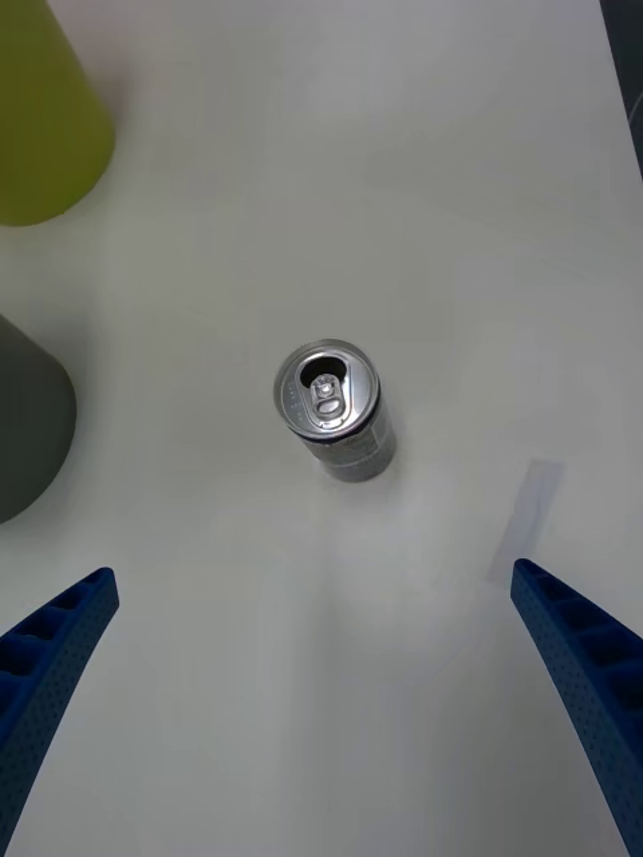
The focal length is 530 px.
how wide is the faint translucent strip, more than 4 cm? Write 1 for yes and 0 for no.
0

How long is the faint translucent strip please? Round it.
8 cm

